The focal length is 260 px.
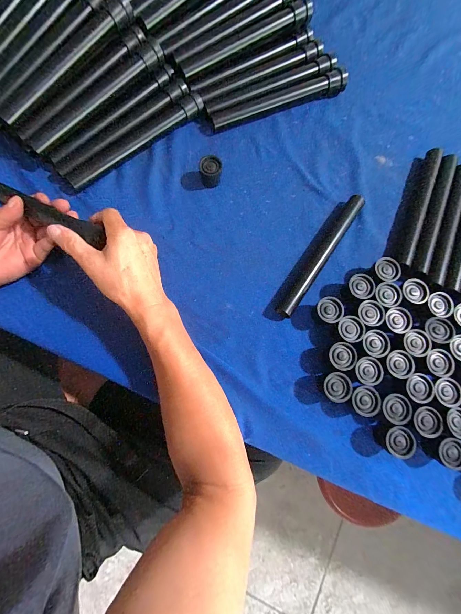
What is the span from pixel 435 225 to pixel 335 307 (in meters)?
0.211

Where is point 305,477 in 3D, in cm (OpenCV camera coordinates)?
(26.7, 61.0, 92.8)

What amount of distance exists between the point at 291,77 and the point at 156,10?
0.784 feet

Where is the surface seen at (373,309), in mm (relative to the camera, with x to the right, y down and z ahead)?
(192, 3, 348)

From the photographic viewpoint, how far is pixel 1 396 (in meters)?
0.403

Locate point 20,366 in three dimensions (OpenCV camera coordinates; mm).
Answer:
(-357, 101, 441)

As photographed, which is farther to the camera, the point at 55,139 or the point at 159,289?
the point at 55,139

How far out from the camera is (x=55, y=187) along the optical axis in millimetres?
398

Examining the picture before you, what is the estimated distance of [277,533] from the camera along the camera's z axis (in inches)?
35.54

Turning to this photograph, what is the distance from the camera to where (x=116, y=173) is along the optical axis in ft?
1.332

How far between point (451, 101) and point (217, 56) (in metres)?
0.424

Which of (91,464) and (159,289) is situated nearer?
(159,289)

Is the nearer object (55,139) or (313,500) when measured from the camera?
(55,139)

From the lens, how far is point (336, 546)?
2.874ft

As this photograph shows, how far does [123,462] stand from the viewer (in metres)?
0.399

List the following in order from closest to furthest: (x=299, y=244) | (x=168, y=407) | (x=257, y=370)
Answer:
(x=168, y=407) → (x=257, y=370) → (x=299, y=244)

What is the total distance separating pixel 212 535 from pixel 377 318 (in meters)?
0.301

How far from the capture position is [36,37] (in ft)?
1.222

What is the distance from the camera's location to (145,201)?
40.8cm

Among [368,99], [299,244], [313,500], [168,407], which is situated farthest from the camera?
[313,500]

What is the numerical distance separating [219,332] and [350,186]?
12.36 inches

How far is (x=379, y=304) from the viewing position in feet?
1.147

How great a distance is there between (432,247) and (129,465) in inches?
21.98
